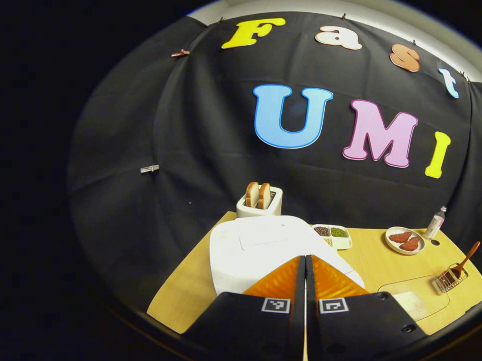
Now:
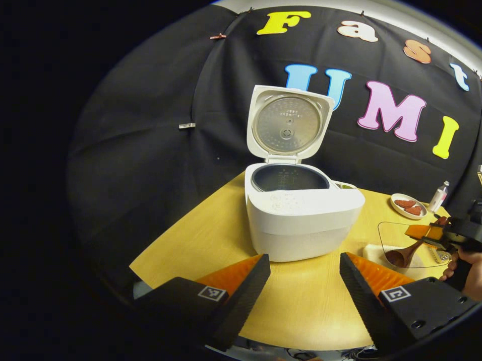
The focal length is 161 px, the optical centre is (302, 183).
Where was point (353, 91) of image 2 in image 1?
[336, 115]
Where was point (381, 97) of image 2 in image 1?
[368, 120]
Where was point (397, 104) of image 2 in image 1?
[386, 126]
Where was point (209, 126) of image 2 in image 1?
[175, 167]
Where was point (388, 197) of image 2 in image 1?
[382, 233]
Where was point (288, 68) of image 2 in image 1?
[256, 90]
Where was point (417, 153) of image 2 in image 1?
[409, 178]
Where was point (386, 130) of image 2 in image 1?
[376, 158]
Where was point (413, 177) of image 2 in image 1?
[406, 204]
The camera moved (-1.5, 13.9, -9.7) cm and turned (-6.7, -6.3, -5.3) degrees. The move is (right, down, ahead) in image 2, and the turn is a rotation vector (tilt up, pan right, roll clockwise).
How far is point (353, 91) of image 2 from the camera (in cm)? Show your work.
Match in image 1: (336, 115)
Lens distortion: too large to triangulate
Depth by eye: about 63.2 cm
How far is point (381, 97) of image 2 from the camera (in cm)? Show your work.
Match in image 1: (368, 120)
Lens distortion: too large to triangulate
Depth by eye: about 62.2 cm
